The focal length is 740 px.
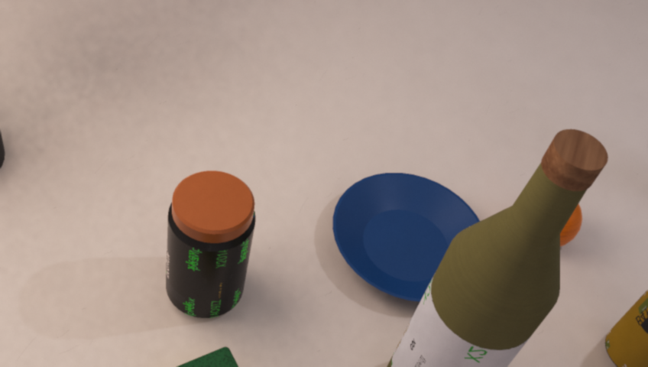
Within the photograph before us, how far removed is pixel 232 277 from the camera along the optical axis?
1.928 ft

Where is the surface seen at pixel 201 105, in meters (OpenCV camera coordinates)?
(-0.132, -0.084, 0.792)

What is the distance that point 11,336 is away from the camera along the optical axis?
0.58 m

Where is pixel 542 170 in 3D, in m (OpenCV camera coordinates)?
(0.119, -0.007, 0.404)

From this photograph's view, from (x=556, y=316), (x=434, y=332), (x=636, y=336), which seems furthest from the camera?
(x=556, y=316)

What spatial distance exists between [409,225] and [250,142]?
0.19 metres

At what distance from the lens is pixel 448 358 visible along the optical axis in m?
0.50

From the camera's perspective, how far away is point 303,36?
0.90 m

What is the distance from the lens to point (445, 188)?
744 millimetres

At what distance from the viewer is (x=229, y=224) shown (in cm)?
54.2

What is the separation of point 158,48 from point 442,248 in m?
0.39

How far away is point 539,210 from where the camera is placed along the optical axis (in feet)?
1.35

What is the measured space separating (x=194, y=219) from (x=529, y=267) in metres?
0.24

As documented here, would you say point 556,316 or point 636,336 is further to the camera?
point 556,316

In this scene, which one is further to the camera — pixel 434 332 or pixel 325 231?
pixel 325 231

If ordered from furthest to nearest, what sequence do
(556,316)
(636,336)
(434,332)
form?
1. (556,316)
2. (636,336)
3. (434,332)

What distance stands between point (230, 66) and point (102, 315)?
342 millimetres

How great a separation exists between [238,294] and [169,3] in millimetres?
430

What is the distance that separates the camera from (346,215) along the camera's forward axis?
0.71m

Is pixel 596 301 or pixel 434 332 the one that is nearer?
pixel 434 332

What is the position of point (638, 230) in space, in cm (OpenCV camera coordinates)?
(33.5, 5.0, 78.6)

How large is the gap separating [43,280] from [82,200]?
9.1 cm

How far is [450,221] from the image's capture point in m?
0.73
